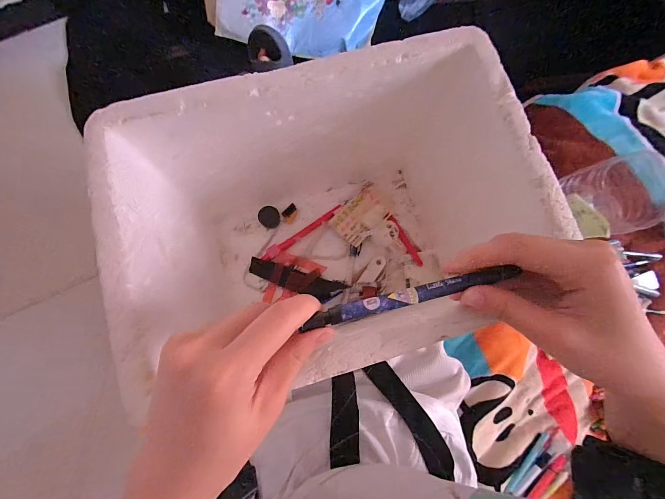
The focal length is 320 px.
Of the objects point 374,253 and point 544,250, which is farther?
point 374,253

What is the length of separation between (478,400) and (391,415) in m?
0.23

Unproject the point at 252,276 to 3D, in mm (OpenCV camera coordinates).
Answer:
(-113, 38, 447)

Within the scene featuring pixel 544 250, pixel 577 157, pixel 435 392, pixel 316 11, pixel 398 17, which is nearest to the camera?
pixel 544 250

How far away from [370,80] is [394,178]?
22.1cm

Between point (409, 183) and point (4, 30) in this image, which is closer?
point (409, 183)

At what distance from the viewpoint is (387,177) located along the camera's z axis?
19.11 inches

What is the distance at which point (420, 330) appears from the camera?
214 millimetres

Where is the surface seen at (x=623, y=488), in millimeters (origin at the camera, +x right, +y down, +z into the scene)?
(184, 152, 201)

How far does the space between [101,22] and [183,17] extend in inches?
9.30

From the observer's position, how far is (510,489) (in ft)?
1.71

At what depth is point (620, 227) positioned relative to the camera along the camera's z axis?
1.430ft

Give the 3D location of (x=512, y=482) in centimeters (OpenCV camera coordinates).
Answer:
(29.6, 38.4, 52.3)

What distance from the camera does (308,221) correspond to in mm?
482

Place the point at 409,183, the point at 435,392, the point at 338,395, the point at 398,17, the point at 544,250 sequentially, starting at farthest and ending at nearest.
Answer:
the point at 398,17 > the point at 409,183 > the point at 435,392 > the point at 338,395 > the point at 544,250

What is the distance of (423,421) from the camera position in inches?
14.69

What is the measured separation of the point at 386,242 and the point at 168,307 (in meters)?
0.27

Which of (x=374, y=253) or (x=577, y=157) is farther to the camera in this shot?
(x=577, y=157)

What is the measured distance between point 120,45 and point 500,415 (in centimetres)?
141.3

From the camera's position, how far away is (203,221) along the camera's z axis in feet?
1.36

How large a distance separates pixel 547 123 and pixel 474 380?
1.583ft

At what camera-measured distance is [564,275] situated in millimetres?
169

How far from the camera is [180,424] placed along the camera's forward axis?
149 millimetres
